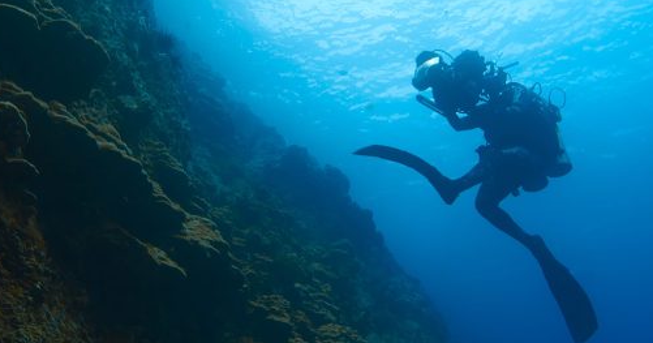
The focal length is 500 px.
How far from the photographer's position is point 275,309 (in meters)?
9.13

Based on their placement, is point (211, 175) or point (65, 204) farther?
point (211, 175)

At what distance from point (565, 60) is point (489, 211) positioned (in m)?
35.8

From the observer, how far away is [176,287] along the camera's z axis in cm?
639

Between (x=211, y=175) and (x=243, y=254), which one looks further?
(x=211, y=175)

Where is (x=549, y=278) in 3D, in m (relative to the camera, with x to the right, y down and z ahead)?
(3.76, 1.80, 9.44)

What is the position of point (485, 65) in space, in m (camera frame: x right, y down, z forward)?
(2.87, -1.96, 9.57)

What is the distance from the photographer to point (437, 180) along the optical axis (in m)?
9.31

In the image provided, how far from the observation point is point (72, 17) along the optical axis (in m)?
7.61

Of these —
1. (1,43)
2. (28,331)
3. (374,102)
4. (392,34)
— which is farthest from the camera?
(374,102)

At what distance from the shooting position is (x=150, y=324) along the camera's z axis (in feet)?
20.6

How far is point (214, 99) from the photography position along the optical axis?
18.5 meters

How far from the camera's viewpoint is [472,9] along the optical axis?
35014 mm

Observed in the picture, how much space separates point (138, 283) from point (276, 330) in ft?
11.5

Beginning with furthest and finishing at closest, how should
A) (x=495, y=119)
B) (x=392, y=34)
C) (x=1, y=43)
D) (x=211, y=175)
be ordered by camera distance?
(x=392, y=34)
(x=211, y=175)
(x=495, y=119)
(x=1, y=43)

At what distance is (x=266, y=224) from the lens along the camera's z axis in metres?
14.1

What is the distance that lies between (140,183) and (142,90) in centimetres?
358

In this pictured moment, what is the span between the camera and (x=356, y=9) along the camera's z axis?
119ft

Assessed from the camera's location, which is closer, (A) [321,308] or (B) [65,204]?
(B) [65,204]

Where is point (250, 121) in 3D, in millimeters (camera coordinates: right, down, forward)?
(-3875, -2519, 24988)

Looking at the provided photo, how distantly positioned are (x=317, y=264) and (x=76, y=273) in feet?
32.5

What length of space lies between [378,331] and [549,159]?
9.02 m

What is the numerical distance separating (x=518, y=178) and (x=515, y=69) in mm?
35924
